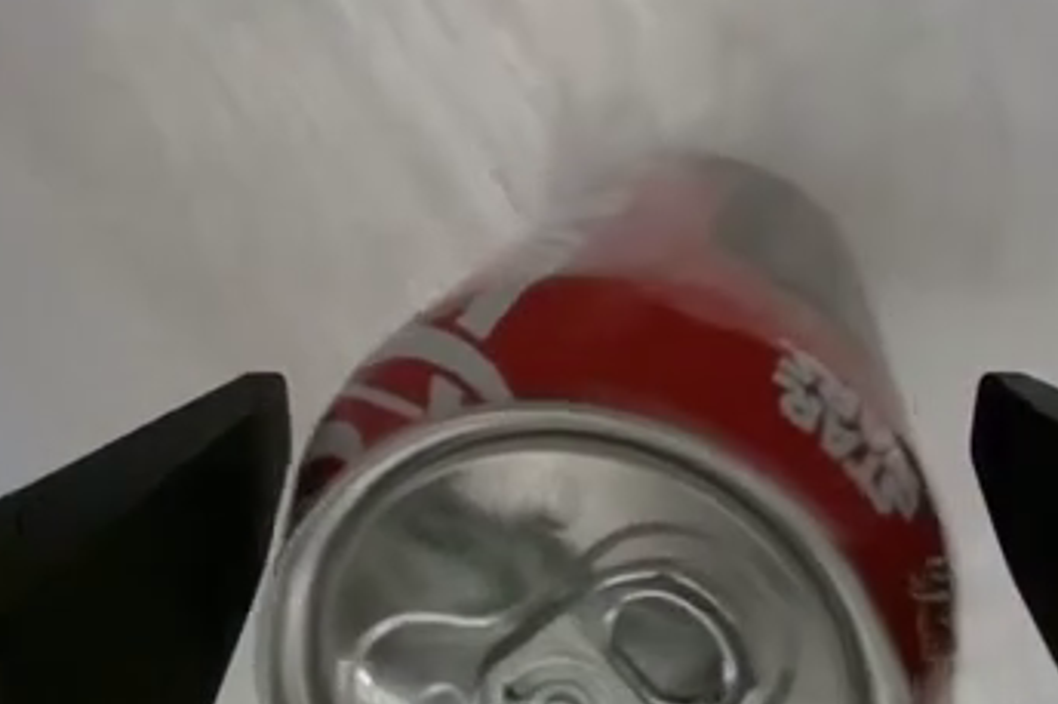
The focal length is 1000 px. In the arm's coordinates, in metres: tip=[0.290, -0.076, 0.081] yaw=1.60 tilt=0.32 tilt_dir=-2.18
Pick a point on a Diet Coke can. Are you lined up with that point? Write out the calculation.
Diet Coke can: at (613, 579)
Spot straight below the gripper: (621, 414)
Gap right in the picture ~ 0.004 m
Gap up in the picture ~ -0.006 m
Picture right, in the arm's axes = (cos(yaw), sin(yaw)) = (cos(1.60), sin(1.60)) = (-0.029, 1.000)
Picture up, in the arm's axes = (-sin(yaw), cos(yaw)) = (-1.000, -0.029)
Move = gap right * picture right + gap up * picture up = 0.004 * (-0.029, 1.000) + (-0.006) * (-1.000, -0.029) = (0.006, 0.004) m
Goal = tip + move = (0.290, -0.076) + (0.006, 0.004) = (0.296, -0.072) m
Distance to move = sqrt(0.006**2 + 0.004**2) = 0.007 m
Lined up (within 0.02 m)? 0.007 < 0.02, so yes
